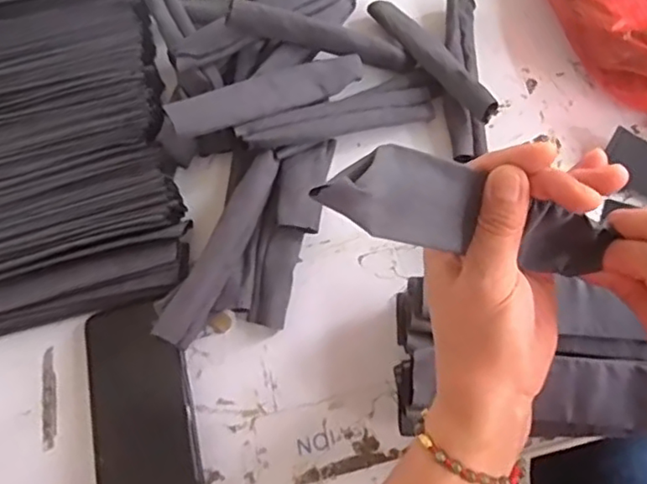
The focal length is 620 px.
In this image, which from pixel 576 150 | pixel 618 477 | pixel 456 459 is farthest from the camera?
pixel 576 150

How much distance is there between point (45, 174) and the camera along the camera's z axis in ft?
1.867

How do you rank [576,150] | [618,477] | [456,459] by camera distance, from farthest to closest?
1. [576,150]
2. [618,477]
3. [456,459]

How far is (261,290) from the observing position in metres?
0.546

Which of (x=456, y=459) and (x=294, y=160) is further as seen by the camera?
(x=294, y=160)

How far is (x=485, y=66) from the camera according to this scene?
1.997 feet

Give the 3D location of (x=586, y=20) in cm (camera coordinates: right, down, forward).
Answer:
(25.2, -21.2, 55.0)

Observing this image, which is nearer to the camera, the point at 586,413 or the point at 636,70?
the point at 586,413

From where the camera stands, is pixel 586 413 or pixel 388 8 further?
pixel 388 8

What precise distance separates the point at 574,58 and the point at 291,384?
41.6 centimetres

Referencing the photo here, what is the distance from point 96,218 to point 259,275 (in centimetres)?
14.8

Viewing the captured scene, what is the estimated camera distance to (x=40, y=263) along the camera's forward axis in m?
0.554

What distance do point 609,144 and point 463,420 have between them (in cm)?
35.2

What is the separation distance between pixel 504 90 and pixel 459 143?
0.280ft

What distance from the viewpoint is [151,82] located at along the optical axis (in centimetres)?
61.5

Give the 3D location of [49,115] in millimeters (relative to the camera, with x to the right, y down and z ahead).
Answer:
(-253, -120, 593)

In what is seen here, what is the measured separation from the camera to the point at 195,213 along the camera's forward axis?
59.3cm

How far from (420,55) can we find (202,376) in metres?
0.352

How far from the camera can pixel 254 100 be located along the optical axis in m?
0.563

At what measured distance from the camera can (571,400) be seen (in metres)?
0.446

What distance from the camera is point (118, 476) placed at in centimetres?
52.5

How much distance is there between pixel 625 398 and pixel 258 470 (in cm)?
28.6

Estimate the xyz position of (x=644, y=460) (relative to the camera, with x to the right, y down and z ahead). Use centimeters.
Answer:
(26.9, 18.2, 51.8)
